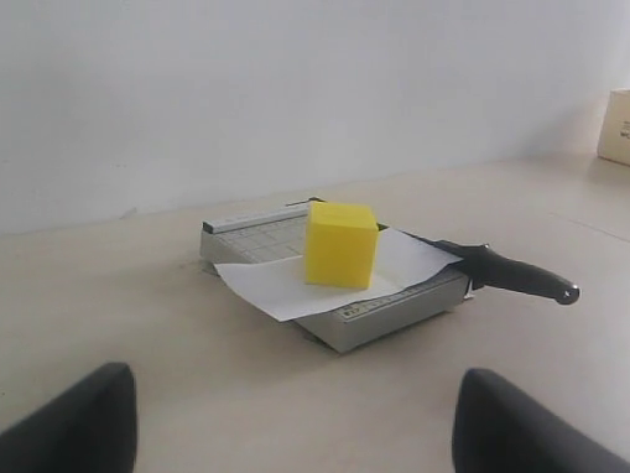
In the approach direction, what's the distance between the fingertips and the yellow cube? 40.5 cm
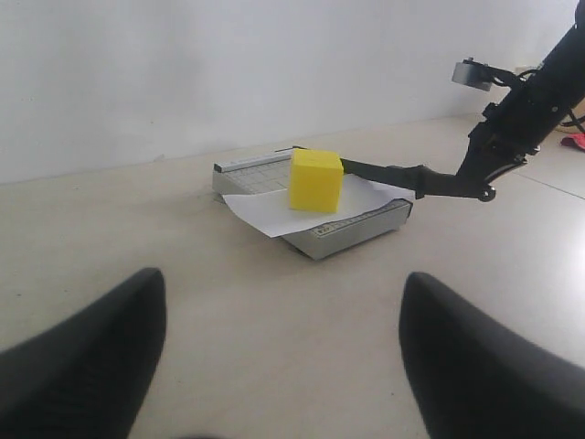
In the approach direction, what's the distance between the fingertips and the paper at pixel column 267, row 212? 39.4 cm
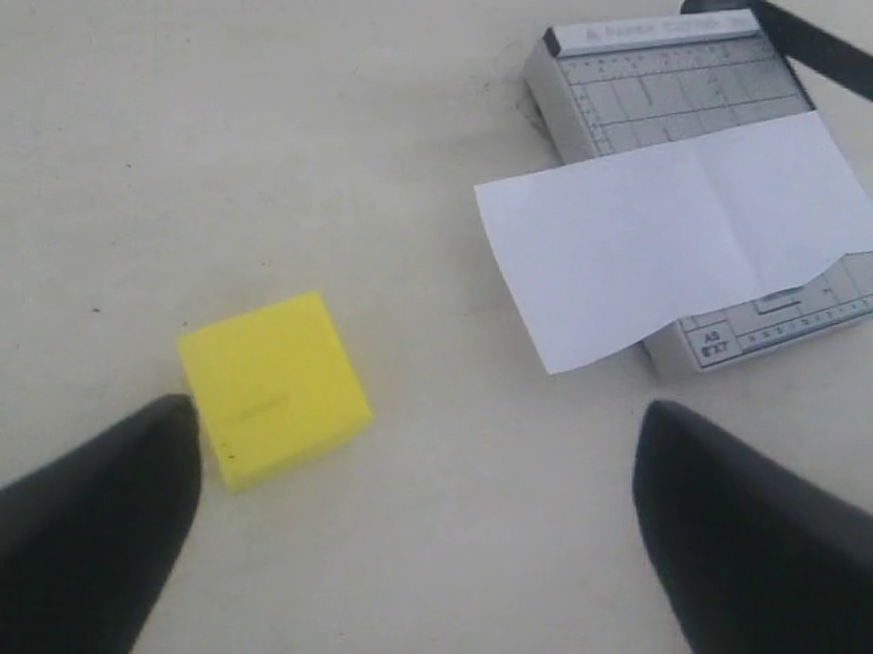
In the approach direction, what's the distance between the fingertips and the paper at pixel column 617, row 245? 24.5 cm
